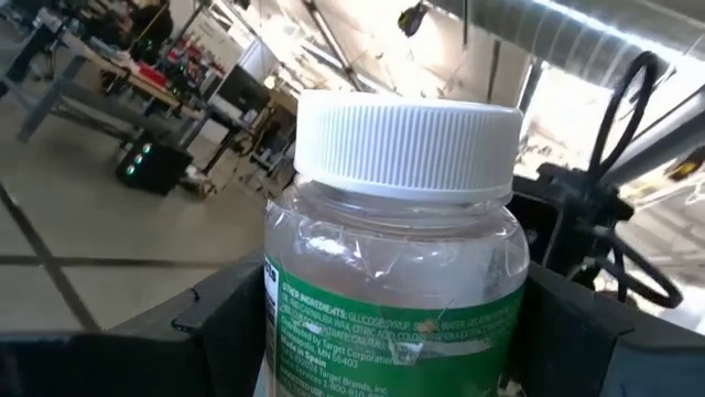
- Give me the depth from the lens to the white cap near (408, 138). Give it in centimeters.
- 6.3 centimeters
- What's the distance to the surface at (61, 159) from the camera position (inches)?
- 110.9 inches
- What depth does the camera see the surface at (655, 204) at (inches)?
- 138.5 inches
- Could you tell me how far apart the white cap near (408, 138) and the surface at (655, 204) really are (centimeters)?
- 457.2 centimeters
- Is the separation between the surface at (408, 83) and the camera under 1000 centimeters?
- yes
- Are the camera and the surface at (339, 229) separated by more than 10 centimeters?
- no
